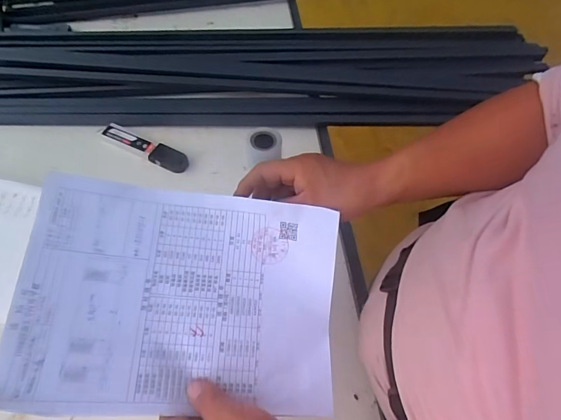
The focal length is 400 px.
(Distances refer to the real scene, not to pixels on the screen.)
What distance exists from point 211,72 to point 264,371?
512 millimetres

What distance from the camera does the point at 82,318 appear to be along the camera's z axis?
1.163 feet

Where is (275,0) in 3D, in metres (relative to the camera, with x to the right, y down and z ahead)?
(-0.012, -0.455, 0.849)

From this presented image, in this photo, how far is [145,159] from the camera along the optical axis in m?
0.616

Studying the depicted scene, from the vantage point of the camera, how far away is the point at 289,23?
0.833 m

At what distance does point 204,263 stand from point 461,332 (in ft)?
0.782

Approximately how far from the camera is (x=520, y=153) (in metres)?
0.389

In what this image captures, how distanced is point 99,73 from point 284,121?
1.117 ft

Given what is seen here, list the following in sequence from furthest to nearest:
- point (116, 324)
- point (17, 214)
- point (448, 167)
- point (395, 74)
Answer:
1. point (395, 74)
2. point (17, 214)
3. point (448, 167)
4. point (116, 324)

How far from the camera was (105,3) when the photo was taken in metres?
0.813

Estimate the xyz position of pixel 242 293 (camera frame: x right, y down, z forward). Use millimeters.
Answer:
(-40, 85, 406)

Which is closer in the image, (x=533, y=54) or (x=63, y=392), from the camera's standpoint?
(x=63, y=392)

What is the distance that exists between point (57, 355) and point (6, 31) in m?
0.714

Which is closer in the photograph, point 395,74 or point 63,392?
point 63,392

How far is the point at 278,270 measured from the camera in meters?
0.416

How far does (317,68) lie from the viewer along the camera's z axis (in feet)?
2.302

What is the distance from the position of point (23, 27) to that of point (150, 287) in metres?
0.687

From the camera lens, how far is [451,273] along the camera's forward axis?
12.86 inches

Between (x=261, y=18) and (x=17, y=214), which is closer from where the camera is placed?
(x=17, y=214)

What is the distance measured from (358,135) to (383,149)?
0.163 feet

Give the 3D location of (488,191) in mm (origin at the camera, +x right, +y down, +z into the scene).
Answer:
(217, -20, 423)

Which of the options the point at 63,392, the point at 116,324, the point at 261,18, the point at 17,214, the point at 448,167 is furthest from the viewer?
the point at 261,18

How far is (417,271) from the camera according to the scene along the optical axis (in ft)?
1.191
